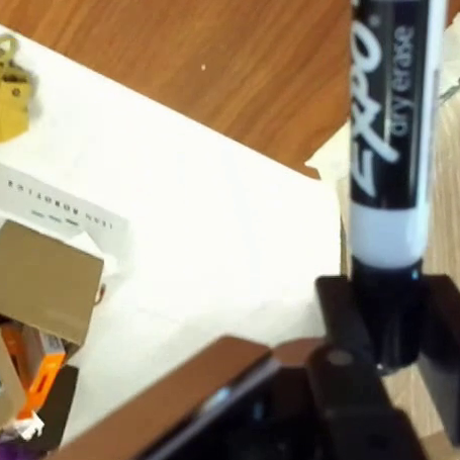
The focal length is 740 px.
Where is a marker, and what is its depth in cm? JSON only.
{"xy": [392, 98], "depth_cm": 13.4}
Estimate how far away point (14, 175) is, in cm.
145.9
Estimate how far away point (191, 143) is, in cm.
137.5
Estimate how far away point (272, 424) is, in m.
0.111
